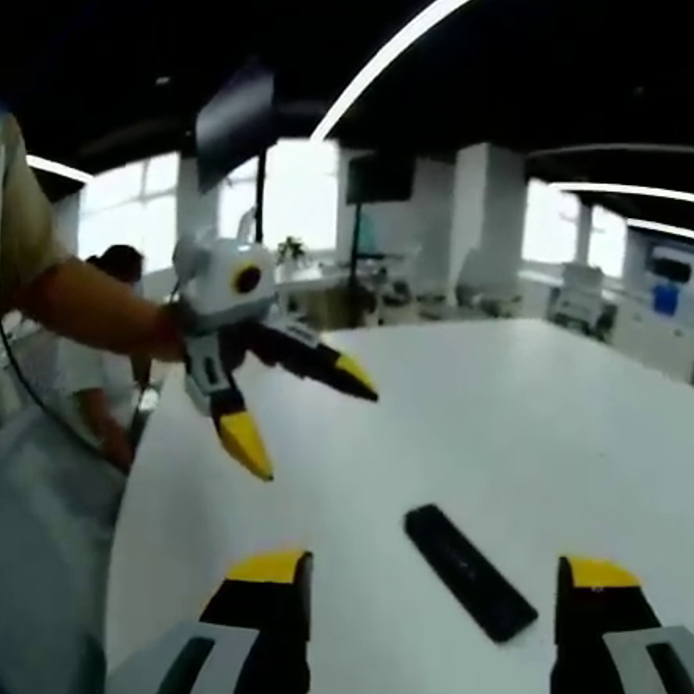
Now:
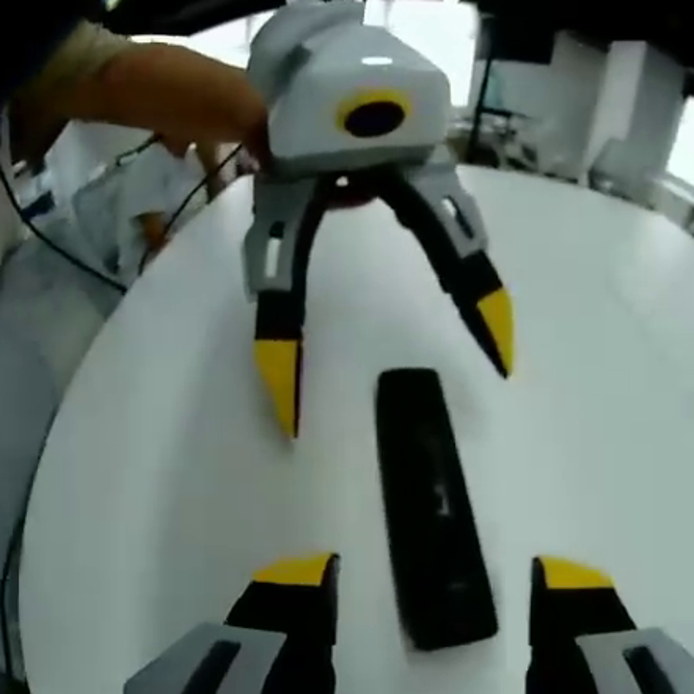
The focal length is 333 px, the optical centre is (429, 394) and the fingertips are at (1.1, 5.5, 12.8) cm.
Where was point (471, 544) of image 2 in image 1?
[497, 578]
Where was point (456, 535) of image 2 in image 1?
[486, 577]
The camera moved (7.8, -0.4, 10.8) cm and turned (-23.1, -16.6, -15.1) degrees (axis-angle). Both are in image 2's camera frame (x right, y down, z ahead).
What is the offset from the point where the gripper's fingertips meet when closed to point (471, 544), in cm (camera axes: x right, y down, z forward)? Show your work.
Match in image 1: (497, 578)
Lens distortion: noticeable, but triangulation still works here
With the camera's turn undone = (497, 578) rotated by (23.1, 16.6, 15.1) degrees = (557, 459)
Shift in x = 557 - 471 = 86 px
Pixels from centre = 557 - 429 = 128 px
Depth = (focal length * move right - pixels from centre * move ahead) / shift = (333 * 7.8 - 128 * 10.8) / 86 = (2597.4 - 1382.4) / 86 = 1215 / 86 = 14.1 cm
Right of the camera: about 2.0 cm
Down from the camera: about 6.9 cm
From the fingertips = (right, down, depth) - fingertips = (2.0, 6.9, 14.1) - (1.1, 5.5, 12.8) = (0.9, 1.4, 1.3) cm
If I closed now, would that point be between the fingertips? maybe
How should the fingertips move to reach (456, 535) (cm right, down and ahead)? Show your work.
Match in image 1: (486, 577)
Lens distortion: noticeable, but triangulation still works here
With the camera's turn undone = (486, 577) rotated by (23.1, 16.6, 15.1) degrees = (547, 455)
Shift in x = 547 - 456 = 91 px
Pixels from centre = 547 - 429 = 118 px
Depth = (focal length * move right - pixels from centre * move ahead) / shift = (333 * 7.8 - 118 * 10.8) / 91 = (2597.4 - 1274.4) / 91 = 1323 / 91 = 14.5 cm
Right of the camera: about 1.3 cm
Down from the camera: about 6.6 cm
From the fingertips = (right, down, depth) - fingertips = (1.3, 6.6, 14.5) - (1.1, 5.5, 12.8) = (0.2, 1.1, 1.7) cm
If I closed now, would that point be between the fingertips? no
